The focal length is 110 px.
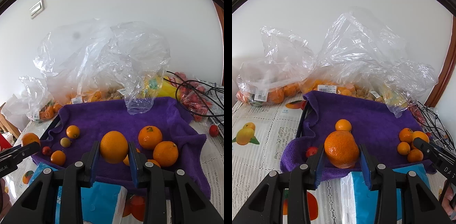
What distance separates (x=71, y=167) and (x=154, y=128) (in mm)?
149

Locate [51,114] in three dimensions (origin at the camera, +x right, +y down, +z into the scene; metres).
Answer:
(-0.238, 0.008, 0.368)

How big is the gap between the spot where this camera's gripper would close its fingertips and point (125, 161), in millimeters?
50

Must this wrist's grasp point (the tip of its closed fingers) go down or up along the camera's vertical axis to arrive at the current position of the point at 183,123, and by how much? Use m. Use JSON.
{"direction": "up", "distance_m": 0.024}

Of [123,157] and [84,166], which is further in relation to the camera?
[123,157]

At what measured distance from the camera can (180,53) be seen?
0.292 m

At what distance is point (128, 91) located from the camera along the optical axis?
205mm

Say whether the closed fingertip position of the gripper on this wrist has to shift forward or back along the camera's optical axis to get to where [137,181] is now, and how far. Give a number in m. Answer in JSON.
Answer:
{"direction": "back", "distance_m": 0.064}

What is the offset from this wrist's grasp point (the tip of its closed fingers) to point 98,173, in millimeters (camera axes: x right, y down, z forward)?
(-27, 67, 39)

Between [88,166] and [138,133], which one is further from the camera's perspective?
[138,133]

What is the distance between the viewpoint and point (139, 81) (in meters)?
0.174

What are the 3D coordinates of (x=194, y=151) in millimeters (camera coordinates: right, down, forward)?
(135, 62, 126)

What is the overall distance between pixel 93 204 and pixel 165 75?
0.389m

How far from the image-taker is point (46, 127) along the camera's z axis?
1.063 feet

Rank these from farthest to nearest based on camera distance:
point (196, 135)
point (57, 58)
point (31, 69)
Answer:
point (31, 69) → point (57, 58) → point (196, 135)

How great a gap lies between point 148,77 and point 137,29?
4.70 inches

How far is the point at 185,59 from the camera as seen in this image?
0.299 meters

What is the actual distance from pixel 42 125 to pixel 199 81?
0.565 metres

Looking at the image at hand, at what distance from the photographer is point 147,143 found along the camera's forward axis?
0.167 m

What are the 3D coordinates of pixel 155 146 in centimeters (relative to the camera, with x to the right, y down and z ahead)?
(7.1, 5.5, 15.4)

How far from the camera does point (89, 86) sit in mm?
300

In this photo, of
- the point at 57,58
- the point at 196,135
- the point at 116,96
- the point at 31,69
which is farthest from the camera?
the point at 31,69

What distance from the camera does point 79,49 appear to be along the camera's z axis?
21.6 centimetres

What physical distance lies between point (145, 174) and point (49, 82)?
0.245 m

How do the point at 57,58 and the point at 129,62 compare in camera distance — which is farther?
the point at 57,58

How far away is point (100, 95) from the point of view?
1.059ft

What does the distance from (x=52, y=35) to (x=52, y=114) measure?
0.289 metres
